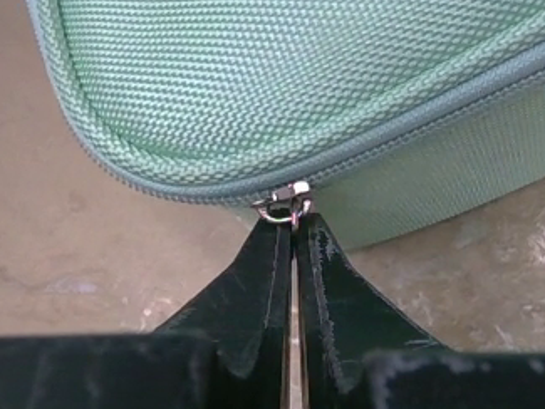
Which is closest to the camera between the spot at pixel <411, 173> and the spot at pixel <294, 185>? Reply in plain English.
The spot at pixel <294, 185> is nearer.
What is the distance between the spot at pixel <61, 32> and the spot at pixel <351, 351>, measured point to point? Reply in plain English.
About 9.9 cm apart.
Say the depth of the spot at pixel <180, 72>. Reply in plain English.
Looks like 12.8 cm.
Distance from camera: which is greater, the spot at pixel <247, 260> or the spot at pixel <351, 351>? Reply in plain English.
The spot at pixel <247, 260> is the more distant one.
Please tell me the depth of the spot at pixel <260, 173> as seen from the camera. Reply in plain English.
It's roughly 12.0 cm from the lens.
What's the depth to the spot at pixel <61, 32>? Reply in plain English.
Approximately 13.9 cm.
